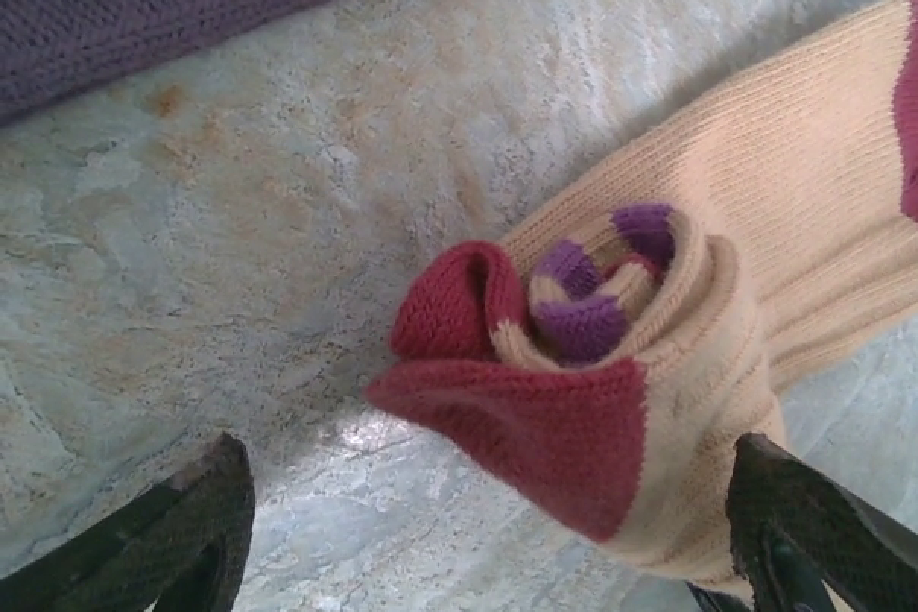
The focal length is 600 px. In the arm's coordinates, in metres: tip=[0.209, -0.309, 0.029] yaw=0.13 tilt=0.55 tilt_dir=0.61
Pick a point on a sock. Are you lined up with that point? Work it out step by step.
Sock: at (599, 351)
Where the gripper would land: (492, 471)
Offset right in the image ≈ 0.017 m
Offset up in the image ≈ 0.018 m
Image right, in the arm's axes = (cos(yaw), sin(yaw)) = (cos(0.13), sin(0.13)) = (0.992, 0.130)
Image up, in the arm's axes = (-sin(yaw), cos(yaw)) = (-0.130, 0.992)
Move = offset right × image right + offset up × image up = 0.017 × (0.992, 0.130) + 0.018 × (-0.130, 0.992) = (0.015, 0.020) m
New position = tip + move = (0.209, -0.309) + (0.015, 0.020) = (0.224, -0.289) m
Distance to move = √(0.015² + 0.020²) = 0.025 m
Lined up (within 0.02 m)? 0.025 ≥ 0.02, so no
